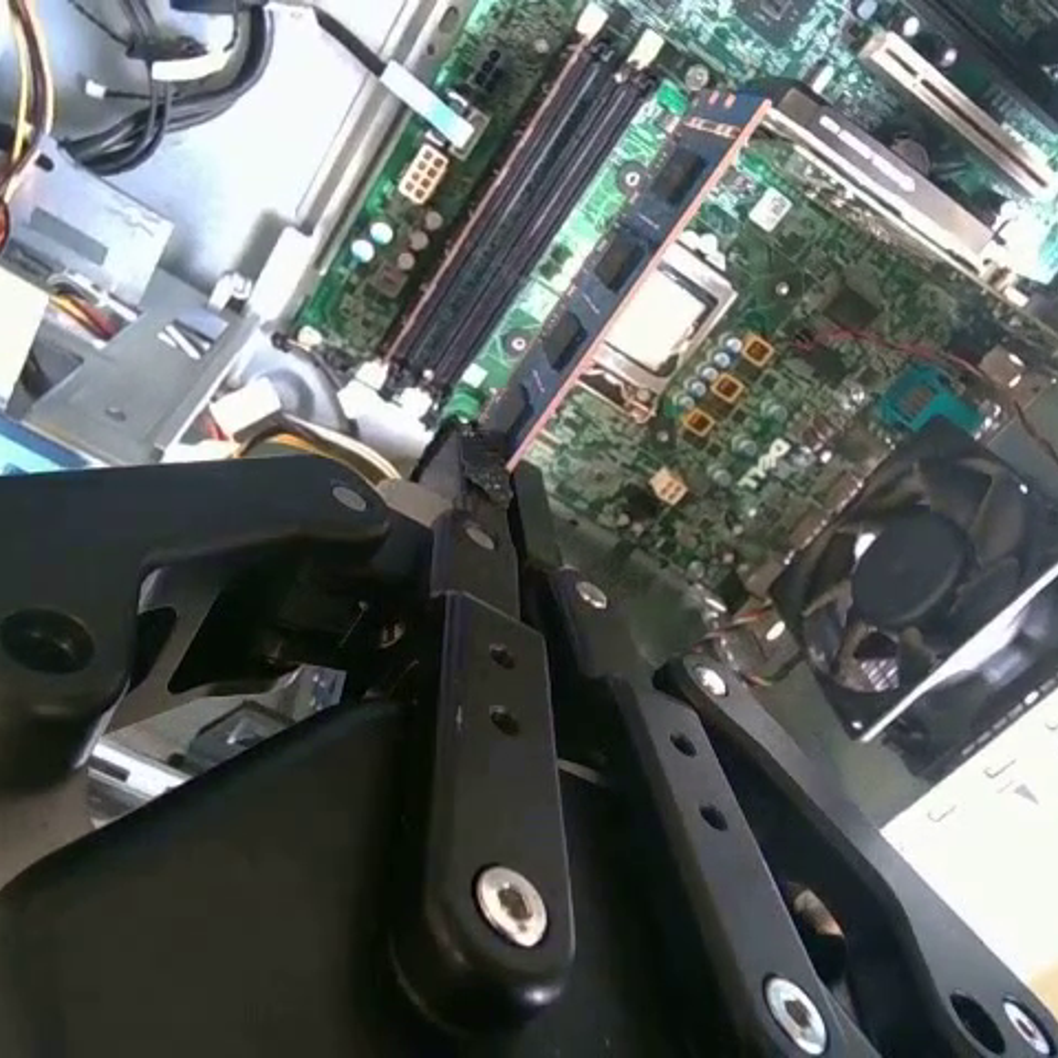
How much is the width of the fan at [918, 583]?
Probably around 9.2 cm.

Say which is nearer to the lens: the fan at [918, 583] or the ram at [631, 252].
Pretty sure it's the ram.

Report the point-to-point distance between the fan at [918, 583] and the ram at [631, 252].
Somewhere around 19.1 cm.

